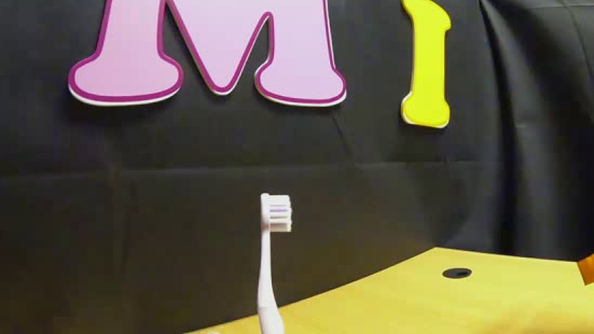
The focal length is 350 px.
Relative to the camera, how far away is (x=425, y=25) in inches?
23.94

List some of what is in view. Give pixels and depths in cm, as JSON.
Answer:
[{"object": "white toothbrush", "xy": [272, 329], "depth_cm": 13.1}]

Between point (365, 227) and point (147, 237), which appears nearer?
point (147, 237)

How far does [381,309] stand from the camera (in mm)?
423

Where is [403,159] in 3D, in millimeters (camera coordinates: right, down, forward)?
(185, -16, 577)

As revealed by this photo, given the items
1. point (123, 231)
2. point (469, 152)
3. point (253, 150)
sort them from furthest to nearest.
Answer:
point (469, 152), point (253, 150), point (123, 231)

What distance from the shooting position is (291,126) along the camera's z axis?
441 mm

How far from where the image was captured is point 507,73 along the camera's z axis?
0.76 meters

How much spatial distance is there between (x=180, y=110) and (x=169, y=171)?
7.7cm

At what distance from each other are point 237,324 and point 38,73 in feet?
1.35

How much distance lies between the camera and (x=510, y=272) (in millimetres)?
505

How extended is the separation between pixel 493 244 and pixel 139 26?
0.95 metres

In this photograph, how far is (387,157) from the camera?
1.817ft

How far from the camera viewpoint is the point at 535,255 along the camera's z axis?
0.75 metres

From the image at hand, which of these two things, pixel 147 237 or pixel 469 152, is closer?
pixel 147 237

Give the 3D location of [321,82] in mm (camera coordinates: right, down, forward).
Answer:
(35, -132, 460)

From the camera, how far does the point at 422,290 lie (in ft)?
1.57

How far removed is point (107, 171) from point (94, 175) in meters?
0.01
